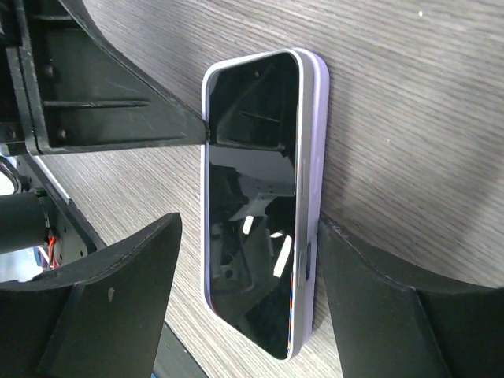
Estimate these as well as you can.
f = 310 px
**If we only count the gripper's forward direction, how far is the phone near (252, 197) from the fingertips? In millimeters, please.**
15

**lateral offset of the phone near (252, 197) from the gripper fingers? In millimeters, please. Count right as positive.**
2

